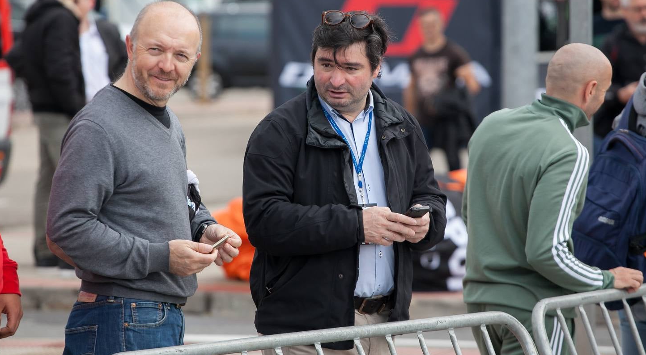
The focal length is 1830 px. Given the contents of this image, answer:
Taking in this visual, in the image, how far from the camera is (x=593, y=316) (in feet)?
34.5

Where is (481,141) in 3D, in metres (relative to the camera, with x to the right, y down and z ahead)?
(0.65, -0.15, 7.44)

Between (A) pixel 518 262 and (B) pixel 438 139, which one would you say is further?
(B) pixel 438 139

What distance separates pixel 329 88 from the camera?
254 inches

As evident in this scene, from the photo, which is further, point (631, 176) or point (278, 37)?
point (278, 37)

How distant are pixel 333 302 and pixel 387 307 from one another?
35cm

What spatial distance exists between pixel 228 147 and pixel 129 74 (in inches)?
1112

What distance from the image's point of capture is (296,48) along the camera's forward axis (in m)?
22.9

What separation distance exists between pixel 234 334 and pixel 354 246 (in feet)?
20.7

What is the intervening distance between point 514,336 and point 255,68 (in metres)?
44.9

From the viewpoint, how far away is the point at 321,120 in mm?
6433

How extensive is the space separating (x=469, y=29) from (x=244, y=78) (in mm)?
29381

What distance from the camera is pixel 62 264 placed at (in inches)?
576

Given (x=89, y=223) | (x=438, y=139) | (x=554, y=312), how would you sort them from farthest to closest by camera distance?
(x=438, y=139), (x=554, y=312), (x=89, y=223)

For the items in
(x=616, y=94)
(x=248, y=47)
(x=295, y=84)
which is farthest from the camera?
(x=248, y=47)

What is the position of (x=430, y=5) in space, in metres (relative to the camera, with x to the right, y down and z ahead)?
(1.36, -2.19, 23.25)

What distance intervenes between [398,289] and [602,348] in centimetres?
560

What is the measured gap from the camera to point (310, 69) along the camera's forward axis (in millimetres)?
23122

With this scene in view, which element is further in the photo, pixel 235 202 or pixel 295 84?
pixel 295 84

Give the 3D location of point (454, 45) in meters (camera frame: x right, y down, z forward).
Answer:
(1.34, -1.34, 18.52)

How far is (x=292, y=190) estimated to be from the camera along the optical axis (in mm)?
6394

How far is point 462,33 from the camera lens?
76.9ft

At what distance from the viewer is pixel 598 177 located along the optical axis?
782cm
